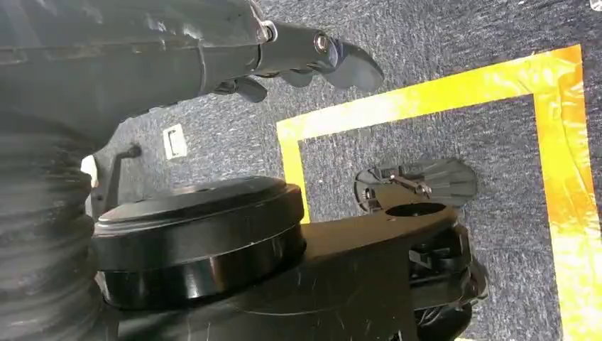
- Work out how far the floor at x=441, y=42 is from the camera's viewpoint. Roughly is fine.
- About 21 inches
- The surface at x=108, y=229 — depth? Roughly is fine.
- About 5 inches
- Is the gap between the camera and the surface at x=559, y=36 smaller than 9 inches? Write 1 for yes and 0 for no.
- 0
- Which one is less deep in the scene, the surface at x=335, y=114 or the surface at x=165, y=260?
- The surface at x=165, y=260
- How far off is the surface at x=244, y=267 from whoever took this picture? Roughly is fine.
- About 5 inches
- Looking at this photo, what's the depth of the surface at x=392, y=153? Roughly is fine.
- About 25 inches
